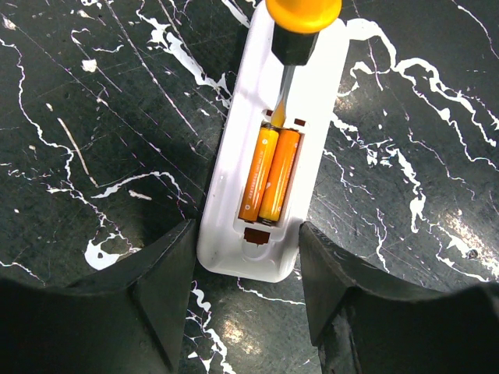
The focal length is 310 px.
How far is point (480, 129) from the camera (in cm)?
18.2
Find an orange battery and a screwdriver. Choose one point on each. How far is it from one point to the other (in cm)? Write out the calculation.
Orange battery: pixel (267, 136), depth: about 13.7 cm
Screwdriver: pixel (300, 19), depth: about 8.1 cm
Difference across the image: about 2.3 cm
Depth difference = 13.7 - 8.1 = 5.6 cm
Straight-line distance = sqrt(difference across the image^2 + depth difference^2) = sqrt(2.3^2 + 5.6^2) = 6.1 cm
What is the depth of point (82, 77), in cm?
14.0
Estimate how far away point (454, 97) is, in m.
0.178
